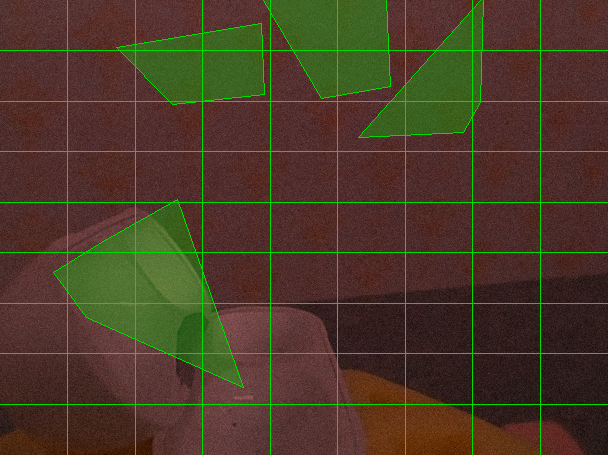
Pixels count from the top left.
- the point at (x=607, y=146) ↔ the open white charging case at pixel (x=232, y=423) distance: 763 mm.
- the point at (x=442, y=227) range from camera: 684 mm.
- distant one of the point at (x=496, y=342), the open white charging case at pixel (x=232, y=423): The point at (x=496, y=342).
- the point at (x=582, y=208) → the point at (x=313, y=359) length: 755 mm.
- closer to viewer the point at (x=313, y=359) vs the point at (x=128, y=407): The point at (x=128, y=407).
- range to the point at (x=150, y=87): 501 mm.
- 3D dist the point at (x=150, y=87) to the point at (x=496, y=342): 438 mm.
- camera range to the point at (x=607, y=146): 717 mm.
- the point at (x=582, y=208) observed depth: 747 mm.
